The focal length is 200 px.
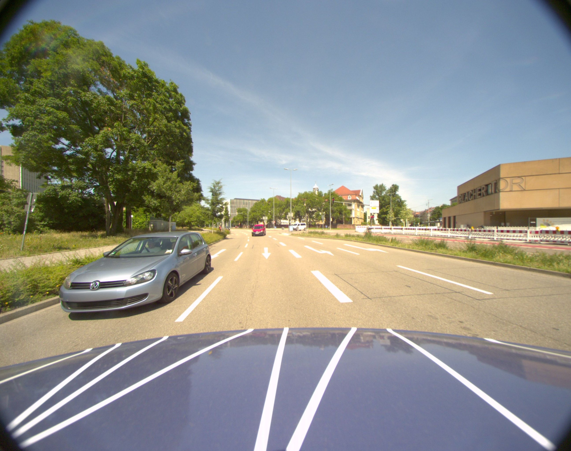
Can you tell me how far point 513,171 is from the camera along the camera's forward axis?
20268 mm

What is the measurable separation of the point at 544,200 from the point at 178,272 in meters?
31.3

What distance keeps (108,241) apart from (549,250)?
30.8 metres

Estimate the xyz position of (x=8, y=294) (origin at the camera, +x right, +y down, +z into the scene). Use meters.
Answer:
(-5.25, 1.25, 3.78)

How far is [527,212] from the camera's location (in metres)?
22.4

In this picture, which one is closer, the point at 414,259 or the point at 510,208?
the point at 414,259

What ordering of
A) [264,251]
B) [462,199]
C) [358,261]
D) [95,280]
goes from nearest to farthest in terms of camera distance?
[95,280] → [358,261] → [264,251] → [462,199]

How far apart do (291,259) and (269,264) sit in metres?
1.68

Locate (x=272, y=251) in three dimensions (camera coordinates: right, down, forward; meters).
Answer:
(-0.93, 1.54, 12.95)

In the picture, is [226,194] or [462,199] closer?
[226,194]

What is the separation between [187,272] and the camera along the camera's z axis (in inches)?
200

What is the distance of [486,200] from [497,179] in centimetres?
305

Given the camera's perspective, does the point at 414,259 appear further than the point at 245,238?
No

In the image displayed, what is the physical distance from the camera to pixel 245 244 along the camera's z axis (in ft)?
60.4

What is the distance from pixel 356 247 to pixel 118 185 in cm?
2096

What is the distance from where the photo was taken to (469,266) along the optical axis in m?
7.46

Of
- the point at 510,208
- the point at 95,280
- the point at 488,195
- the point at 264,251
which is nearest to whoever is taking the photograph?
the point at 95,280

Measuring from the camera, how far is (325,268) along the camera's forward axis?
7816mm

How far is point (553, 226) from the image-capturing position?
64.5 feet

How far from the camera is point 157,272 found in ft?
13.2

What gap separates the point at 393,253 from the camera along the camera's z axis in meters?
11.1

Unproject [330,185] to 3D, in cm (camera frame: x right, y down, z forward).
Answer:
(1202, -1156, 5480)

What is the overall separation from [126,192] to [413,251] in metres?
22.5
